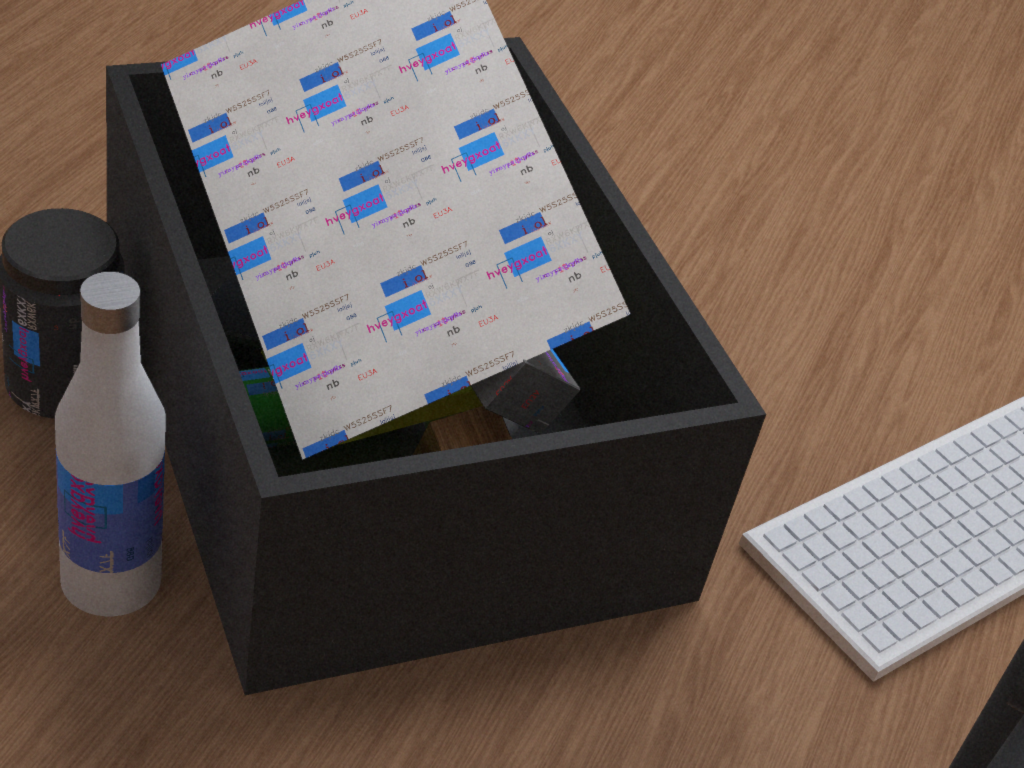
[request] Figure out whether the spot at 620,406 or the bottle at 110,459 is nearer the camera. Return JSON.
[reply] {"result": "bottle at 110,459"}
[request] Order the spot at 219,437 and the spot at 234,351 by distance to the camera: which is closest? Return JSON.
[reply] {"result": "spot at 219,437"}
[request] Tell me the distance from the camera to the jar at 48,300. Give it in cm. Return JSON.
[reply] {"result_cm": 105.4}
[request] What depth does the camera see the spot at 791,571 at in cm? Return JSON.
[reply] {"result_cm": 111.4}
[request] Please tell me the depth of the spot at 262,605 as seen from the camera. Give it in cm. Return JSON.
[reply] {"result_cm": 94.0}
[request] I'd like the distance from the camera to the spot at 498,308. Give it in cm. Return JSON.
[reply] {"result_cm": 100.9}
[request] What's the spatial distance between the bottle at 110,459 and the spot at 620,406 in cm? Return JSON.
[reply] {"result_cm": 36.3}
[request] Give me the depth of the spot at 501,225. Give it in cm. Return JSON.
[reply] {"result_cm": 102.6}
